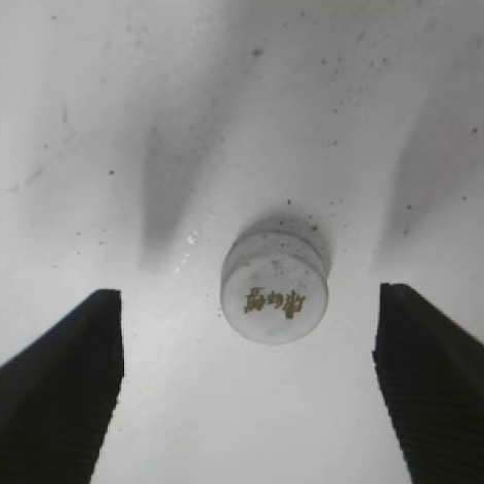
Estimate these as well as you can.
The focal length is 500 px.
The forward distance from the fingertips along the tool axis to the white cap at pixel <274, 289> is 0.4 inches.
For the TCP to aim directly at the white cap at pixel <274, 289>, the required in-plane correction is 0.2 inches right and 0.1 inches up.
